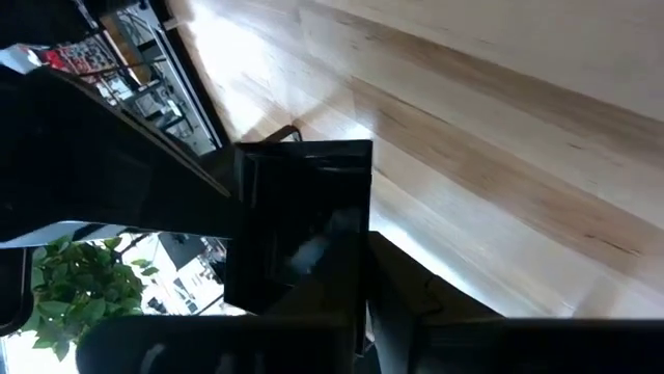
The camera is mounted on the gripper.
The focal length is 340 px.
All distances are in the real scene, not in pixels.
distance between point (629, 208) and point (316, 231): 13.4 cm.
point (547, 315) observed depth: 22.8 cm.
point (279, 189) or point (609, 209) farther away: Point (609, 209).
